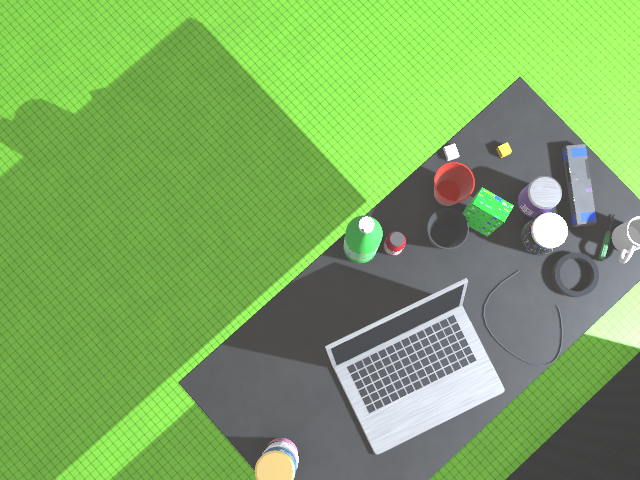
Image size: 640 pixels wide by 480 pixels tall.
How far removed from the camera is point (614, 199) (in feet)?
6.83

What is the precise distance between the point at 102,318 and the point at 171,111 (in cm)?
71.0

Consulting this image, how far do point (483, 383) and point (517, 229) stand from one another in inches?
13.97

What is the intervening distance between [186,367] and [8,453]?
0.61 m

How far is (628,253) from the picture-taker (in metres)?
1.98

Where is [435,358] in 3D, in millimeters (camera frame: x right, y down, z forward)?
(254, 260, 2015)

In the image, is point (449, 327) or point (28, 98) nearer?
point (449, 327)

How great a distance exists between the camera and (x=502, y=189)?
6.841ft

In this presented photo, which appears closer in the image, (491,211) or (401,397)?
(491,211)

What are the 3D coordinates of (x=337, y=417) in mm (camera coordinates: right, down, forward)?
(38, 389, 2009)

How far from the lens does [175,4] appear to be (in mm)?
3075

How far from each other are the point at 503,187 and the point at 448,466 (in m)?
1.12

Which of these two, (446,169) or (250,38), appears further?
(250,38)

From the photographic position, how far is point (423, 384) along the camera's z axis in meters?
2.01

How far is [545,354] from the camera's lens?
2.03 m

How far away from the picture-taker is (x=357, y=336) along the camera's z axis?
184.7 cm

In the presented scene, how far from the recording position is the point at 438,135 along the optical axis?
3.00 m
